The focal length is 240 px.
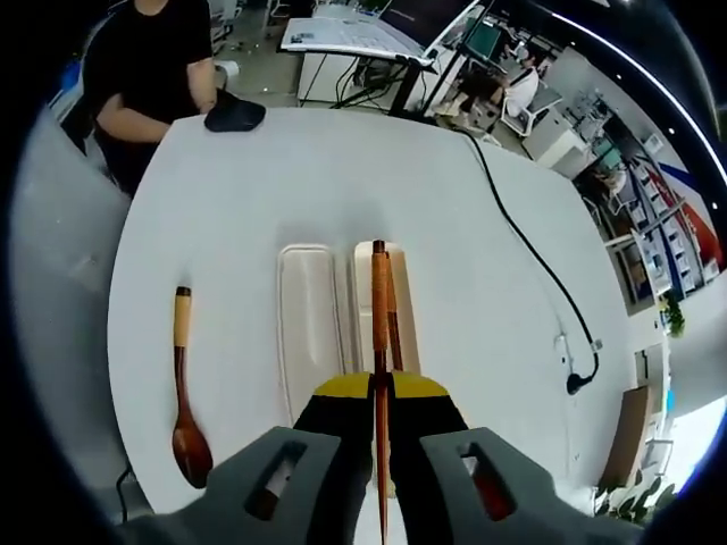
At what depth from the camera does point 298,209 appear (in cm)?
24.9

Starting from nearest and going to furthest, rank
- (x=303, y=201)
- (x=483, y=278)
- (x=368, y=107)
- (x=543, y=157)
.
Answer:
(x=303, y=201), (x=483, y=278), (x=368, y=107), (x=543, y=157)

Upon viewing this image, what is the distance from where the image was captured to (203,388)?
148 millimetres

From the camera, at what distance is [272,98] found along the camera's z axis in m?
1.48

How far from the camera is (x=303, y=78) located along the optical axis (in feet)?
4.64

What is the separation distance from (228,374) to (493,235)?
37.4 centimetres

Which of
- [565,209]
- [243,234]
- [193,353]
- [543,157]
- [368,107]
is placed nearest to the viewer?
[193,353]

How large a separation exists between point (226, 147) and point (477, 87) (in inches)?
88.26

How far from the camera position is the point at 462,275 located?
0.28 metres

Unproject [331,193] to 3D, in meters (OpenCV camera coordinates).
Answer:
(-0.049, -0.088, 0.271)

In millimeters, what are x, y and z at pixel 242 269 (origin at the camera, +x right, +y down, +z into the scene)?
(-124, 2, 204)

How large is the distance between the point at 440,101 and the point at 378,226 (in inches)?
84.86

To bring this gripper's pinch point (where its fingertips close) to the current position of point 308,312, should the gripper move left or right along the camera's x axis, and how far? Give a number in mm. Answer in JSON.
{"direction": "left", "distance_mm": 69}

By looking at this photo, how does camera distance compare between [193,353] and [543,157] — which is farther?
[543,157]

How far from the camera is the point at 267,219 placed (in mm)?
234

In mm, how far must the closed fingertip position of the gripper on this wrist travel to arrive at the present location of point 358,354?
80

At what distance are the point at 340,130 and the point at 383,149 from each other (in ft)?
0.25

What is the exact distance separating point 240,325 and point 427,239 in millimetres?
225

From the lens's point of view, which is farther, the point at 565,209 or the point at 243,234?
the point at 565,209

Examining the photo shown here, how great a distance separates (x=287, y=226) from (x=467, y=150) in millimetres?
394

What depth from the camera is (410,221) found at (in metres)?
0.29

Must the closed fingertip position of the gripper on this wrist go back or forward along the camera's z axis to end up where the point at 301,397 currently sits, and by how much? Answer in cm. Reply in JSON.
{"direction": "forward", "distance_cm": 4.5}

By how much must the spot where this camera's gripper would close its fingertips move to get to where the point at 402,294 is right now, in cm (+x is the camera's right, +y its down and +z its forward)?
(1.6, -3.1, 9.3)

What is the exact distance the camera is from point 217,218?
0.708 ft

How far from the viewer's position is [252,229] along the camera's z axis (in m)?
0.22

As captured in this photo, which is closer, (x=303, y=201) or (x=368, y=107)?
(x=303, y=201)

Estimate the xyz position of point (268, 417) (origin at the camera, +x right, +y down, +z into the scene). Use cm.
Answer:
(-8.7, 12.4, 15.8)
